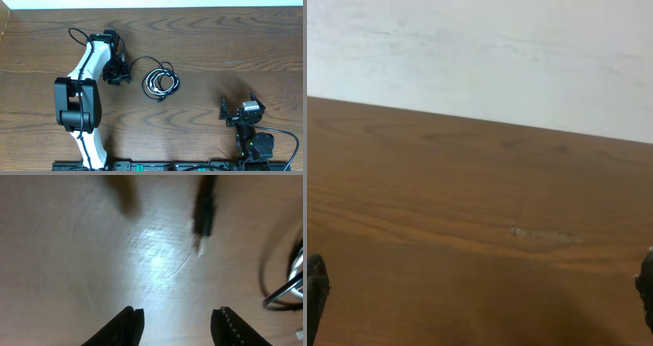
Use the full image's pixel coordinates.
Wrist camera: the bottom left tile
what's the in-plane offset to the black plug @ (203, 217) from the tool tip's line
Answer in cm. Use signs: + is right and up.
+1.7, +3.8
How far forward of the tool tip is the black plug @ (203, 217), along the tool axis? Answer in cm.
4.4
